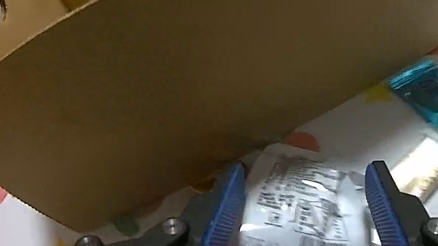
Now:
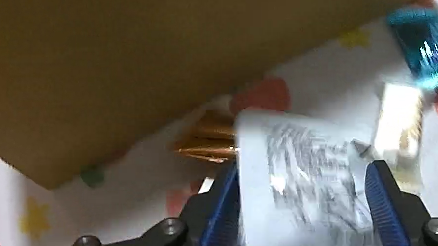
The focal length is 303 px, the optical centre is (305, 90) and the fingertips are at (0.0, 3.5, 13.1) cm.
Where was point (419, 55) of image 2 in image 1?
out of view
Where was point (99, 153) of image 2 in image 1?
[131, 203]
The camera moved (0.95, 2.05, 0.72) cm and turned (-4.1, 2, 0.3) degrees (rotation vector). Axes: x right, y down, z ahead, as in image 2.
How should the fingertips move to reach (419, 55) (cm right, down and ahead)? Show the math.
In image 1: out of view, so can't triangulate
Estimated depth ≈ 16.6 cm
Right of the camera ≈ 6.6 cm
Down from the camera ≈ -2.0 cm
Offset = (right, down, depth) − fingertips = (6.6, -2.0, 16.6) − (0.0, 3.5, 13.1) = (6.6, -5.5, 3.5) cm
Between the fingers? no
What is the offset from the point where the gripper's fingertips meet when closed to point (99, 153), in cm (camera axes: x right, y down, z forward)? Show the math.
In image 1: (131, 203)
Lens distortion: too large to triangulate
Estimated depth ≈ 13.4 cm
Right of the camera ≈ -11.2 cm
Down from the camera ≈ 3.5 cm
Offset = (right, down, depth) − fingertips = (-11.2, 3.5, 13.4) − (0.0, 3.5, 13.1) = (-11.2, 0.0, 0.3) cm
Between the fingers? no
